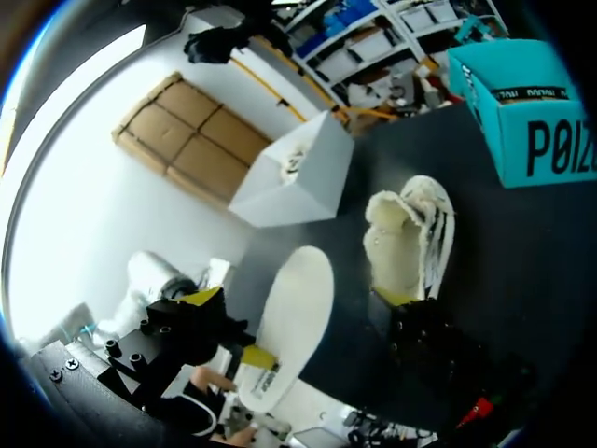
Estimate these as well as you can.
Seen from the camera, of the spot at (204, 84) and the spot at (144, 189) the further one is the spot at (204, 84).
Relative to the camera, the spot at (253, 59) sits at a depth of 158 cm.
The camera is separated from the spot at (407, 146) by 41 cm.
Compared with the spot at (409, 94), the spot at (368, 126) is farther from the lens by 66 cm.
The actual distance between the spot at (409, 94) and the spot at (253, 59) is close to 164 cm.
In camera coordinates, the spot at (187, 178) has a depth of 121 cm.
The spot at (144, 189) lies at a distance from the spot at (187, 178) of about 37 cm.
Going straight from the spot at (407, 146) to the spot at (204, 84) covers 195 cm.
